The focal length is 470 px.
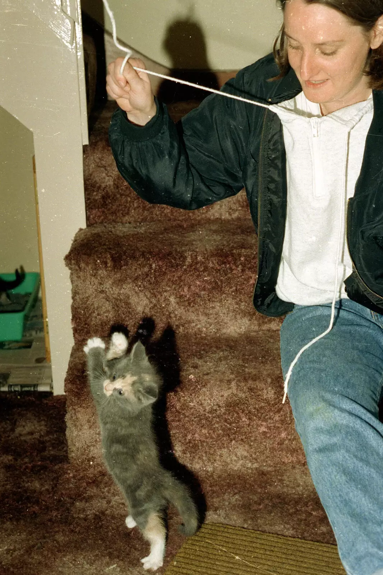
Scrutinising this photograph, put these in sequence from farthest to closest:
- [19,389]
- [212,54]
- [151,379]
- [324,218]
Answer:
[212,54] > [19,389] > [151,379] > [324,218]

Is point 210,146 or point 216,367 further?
point 216,367

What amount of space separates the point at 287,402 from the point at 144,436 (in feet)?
1.24

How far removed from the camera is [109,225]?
1469 millimetres

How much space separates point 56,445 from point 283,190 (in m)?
1.03

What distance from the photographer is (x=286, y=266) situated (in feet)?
3.40

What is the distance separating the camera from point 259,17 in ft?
5.69

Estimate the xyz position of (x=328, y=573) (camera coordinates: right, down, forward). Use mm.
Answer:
(312, 652, 1062)

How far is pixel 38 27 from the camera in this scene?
47.4 inches

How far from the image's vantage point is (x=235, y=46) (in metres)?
1.91

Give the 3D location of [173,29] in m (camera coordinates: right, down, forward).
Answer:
(-0.07, -1.07, 1.92)

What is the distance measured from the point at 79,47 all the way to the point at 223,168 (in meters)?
0.58

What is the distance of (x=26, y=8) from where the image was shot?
1186 mm

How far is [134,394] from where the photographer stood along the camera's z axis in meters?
1.09

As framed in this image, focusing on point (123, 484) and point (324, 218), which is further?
point (123, 484)

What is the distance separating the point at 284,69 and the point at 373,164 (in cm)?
27

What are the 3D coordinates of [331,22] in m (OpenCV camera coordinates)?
(0.22, -0.42, 0.74)

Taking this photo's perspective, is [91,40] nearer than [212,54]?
Yes

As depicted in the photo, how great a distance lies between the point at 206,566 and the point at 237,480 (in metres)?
0.26

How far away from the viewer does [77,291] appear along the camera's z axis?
1.36m

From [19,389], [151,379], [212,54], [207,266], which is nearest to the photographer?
[151,379]

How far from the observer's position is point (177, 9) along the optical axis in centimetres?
183

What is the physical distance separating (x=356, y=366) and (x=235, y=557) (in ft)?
1.92
